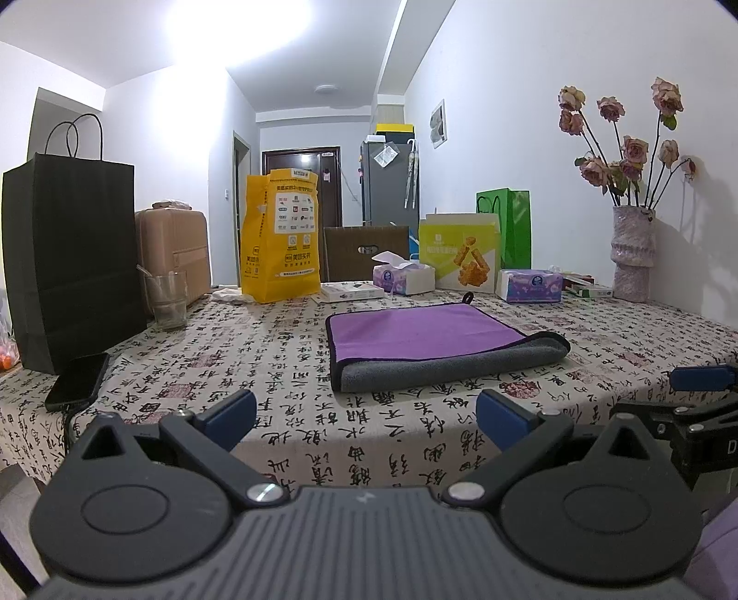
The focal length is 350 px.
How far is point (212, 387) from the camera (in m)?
0.35
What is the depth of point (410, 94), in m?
3.21
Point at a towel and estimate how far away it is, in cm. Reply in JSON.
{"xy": [429, 334], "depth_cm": 50.1}
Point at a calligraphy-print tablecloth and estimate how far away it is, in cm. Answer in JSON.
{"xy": [286, 368], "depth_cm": 40.0}
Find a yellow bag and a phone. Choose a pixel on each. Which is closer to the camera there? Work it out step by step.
Yellow bag: pixel (281, 234), depth ≈ 73.7 cm
Phone: pixel (78, 381), depth ≈ 30.7 cm
Compare the depths: 30.7 < 73.7
Answer: phone
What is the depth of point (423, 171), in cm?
306.7
